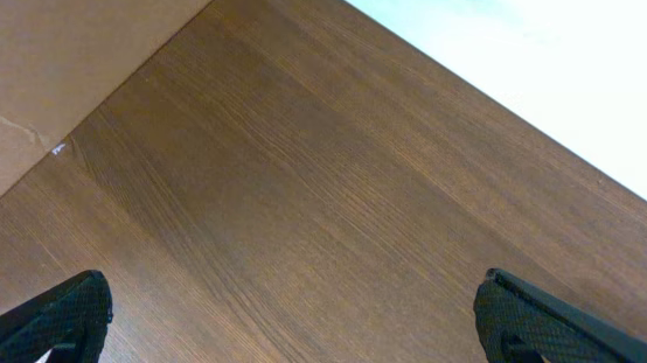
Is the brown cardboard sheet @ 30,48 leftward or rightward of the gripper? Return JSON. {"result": "left"}
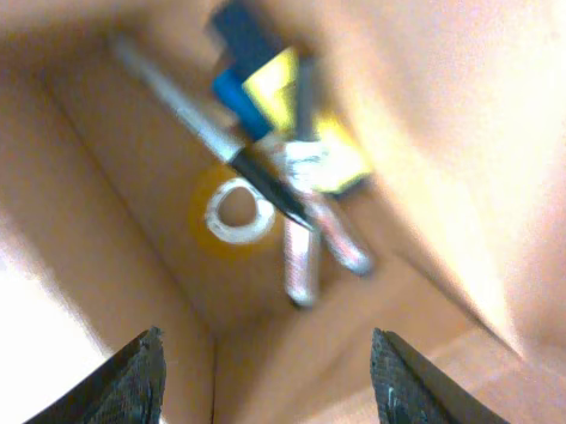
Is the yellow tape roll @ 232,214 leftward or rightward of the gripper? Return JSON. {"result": "left"}
